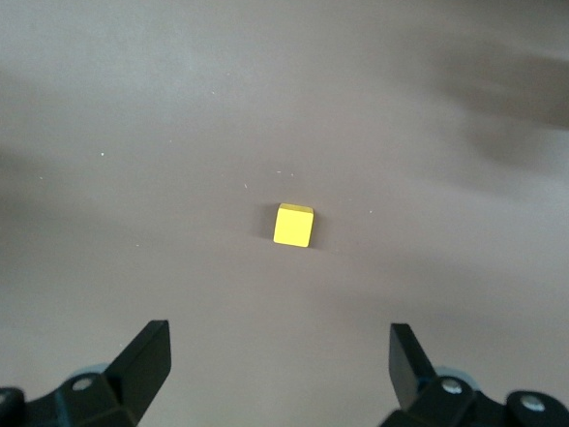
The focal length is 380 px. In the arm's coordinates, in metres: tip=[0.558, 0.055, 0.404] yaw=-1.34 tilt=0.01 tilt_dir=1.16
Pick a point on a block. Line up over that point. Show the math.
Block: at (293, 226)
Where the gripper would land: (300, 210)
Gap right in the picture: about -0.011 m
Gap up in the picture: about -0.021 m
Picture right, in the arm's axes = (cos(yaw), sin(yaw)) = (cos(-1.34), sin(-1.34)) = (0.229, -0.973)
Picture up, in the arm's axes = (-sin(yaw), cos(yaw)) = (0.973, 0.229)
Move = gap right * picture right + gap up * picture up = -0.011 * (0.229, -0.973) + (-0.021) * (0.973, 0.229) = (-0.023, 0.006) m
Goal = tip + move = (0.558, 0.055) + (-0.023, 0.006) = (0.535, 0.061) m
Distance to move = sqrt((-0.023)^2 + 0.006^2) = 0.024 m
Lined up before moving (within 0.02 m)? 0.024 >= 0.02, so no
